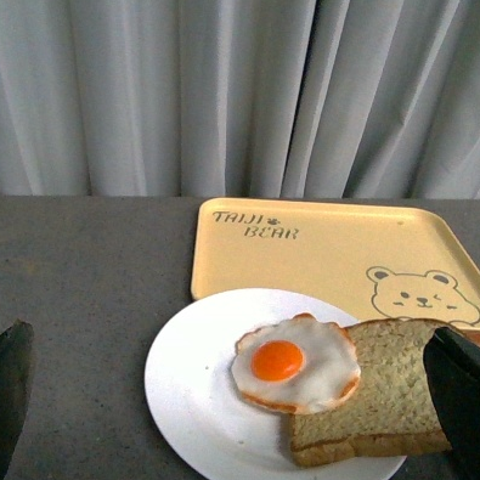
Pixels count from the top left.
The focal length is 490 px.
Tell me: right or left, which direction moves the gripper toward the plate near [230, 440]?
Right
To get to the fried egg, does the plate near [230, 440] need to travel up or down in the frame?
Up
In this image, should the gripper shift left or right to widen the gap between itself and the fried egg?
Left
